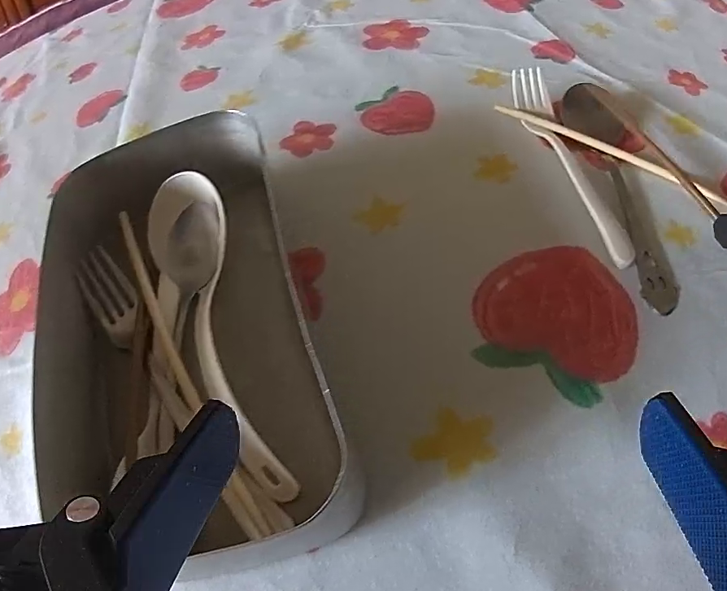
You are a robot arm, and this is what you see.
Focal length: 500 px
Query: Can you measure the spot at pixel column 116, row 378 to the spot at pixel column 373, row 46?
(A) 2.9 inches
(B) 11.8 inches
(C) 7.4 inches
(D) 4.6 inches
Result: B
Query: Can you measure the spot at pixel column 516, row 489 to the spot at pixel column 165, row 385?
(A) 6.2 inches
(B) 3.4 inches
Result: A
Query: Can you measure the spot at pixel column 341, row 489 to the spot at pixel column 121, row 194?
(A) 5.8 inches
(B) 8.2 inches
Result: B
